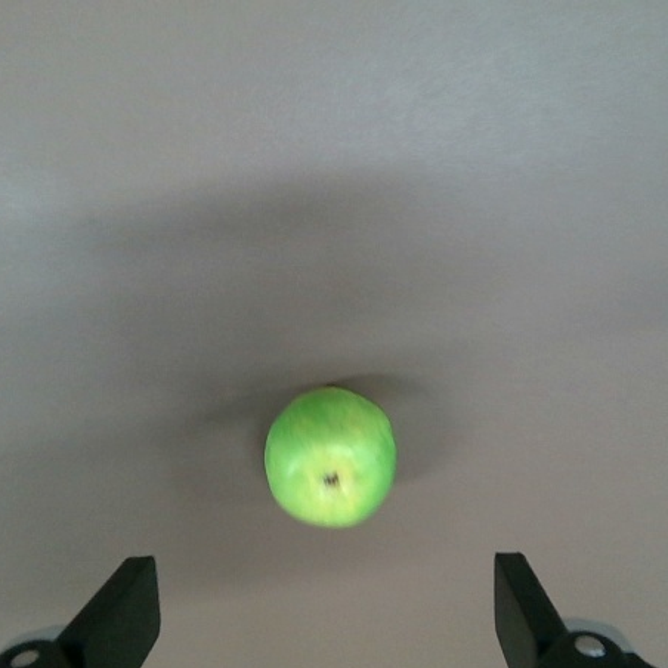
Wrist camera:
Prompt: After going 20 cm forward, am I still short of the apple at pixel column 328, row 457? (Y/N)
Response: N.

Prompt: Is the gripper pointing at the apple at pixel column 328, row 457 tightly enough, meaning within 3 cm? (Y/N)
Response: Y.

